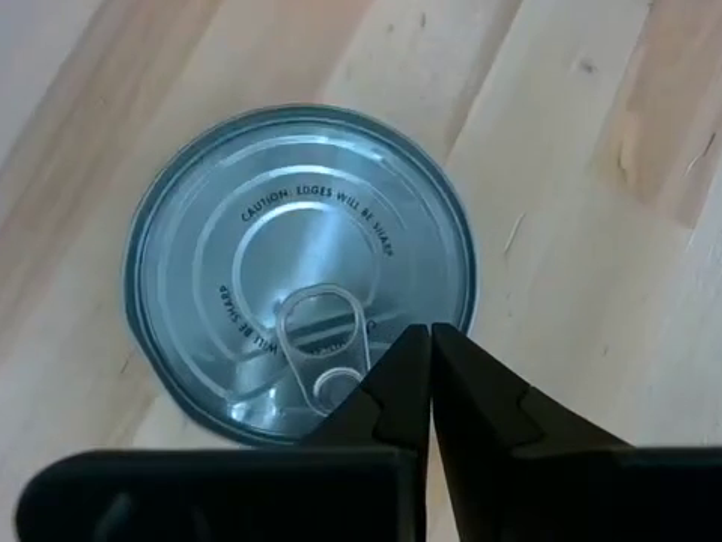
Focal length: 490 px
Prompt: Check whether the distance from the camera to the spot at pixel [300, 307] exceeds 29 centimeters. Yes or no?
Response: No

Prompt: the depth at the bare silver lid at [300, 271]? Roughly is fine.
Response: 13 centimeters

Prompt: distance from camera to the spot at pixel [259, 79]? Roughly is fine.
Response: 16 centimeters

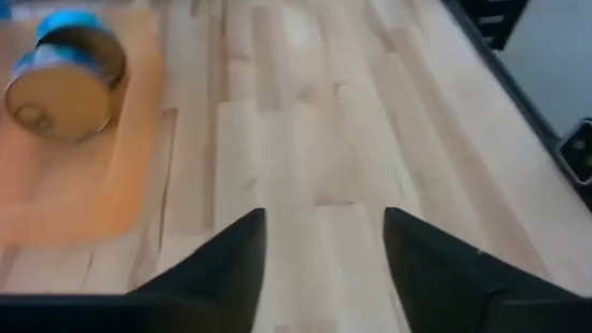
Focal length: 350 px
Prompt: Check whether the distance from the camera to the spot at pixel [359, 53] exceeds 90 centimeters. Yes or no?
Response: No

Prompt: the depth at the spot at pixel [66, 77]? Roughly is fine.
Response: 31 centimeters

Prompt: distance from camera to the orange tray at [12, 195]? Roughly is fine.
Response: 32 centimeters

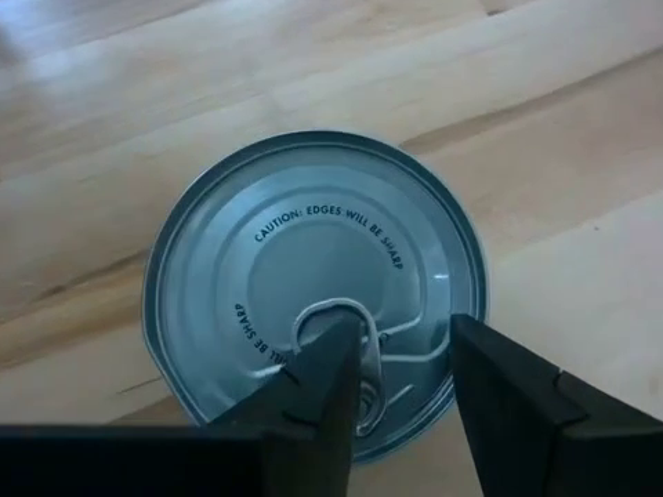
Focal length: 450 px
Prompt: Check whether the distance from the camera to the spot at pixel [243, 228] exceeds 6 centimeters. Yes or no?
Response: Yes

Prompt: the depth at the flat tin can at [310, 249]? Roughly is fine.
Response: 11 centimeters

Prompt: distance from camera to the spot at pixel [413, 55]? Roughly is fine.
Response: 16 centimeters

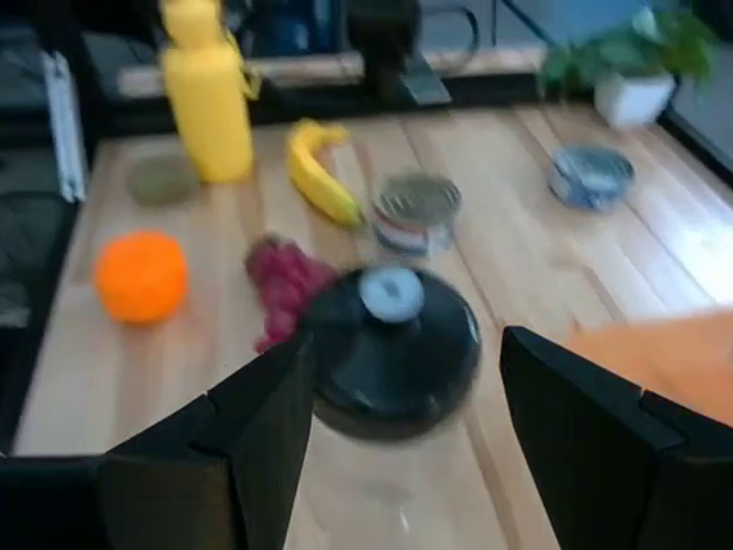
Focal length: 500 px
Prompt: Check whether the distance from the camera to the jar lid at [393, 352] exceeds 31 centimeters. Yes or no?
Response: No

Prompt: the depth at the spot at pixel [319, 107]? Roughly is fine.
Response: 63 centimeters

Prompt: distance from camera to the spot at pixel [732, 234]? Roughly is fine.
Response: 52 centimeters

